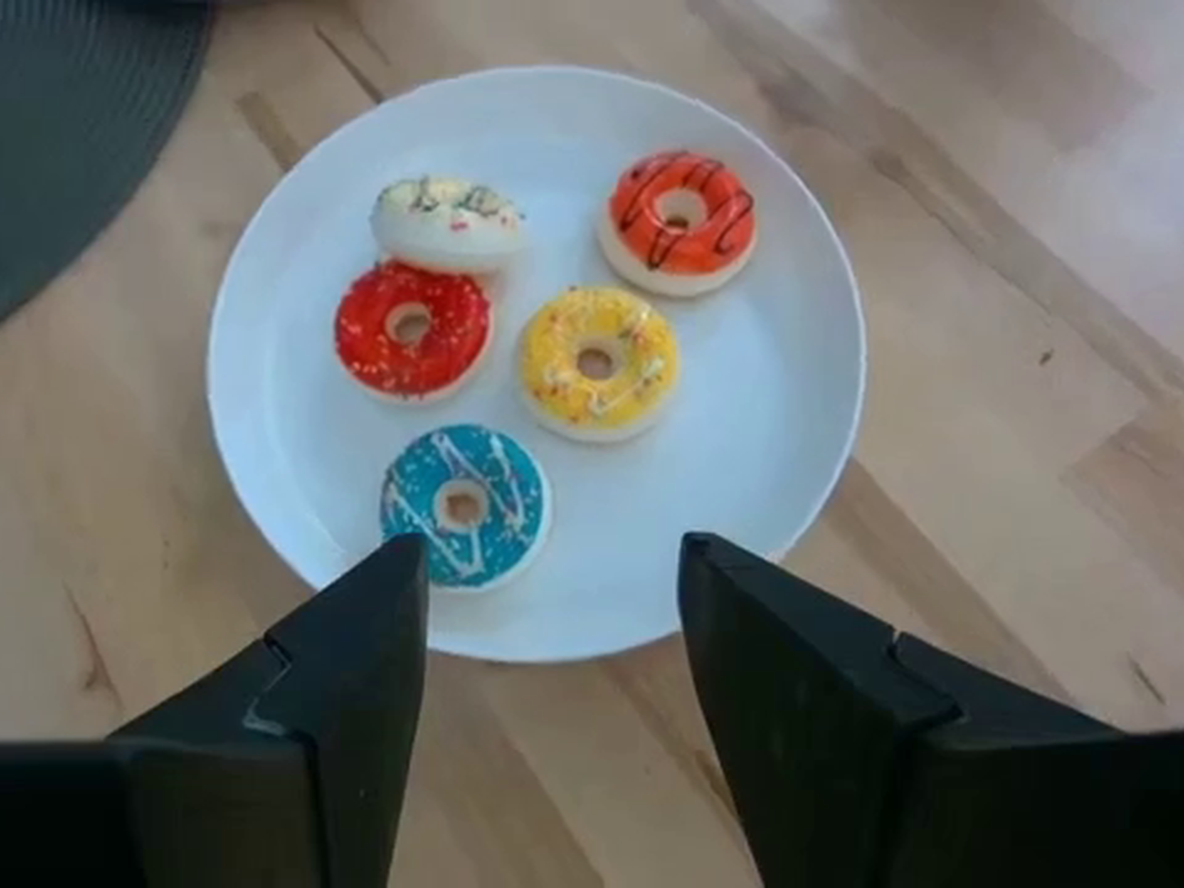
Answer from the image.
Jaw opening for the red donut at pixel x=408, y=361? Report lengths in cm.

approximately 4.7 centimeters

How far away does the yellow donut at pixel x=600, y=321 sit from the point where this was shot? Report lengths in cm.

approximately 24.2 centimeters

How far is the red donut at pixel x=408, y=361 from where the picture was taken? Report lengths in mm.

approximately 241 millimeters

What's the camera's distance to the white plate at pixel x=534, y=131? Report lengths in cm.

approximately 28.0 centimeters

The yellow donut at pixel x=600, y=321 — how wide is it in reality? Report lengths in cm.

approximately 4.5 centimeters

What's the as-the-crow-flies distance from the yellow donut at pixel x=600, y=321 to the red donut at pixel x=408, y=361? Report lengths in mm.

approximately 59 millimeters

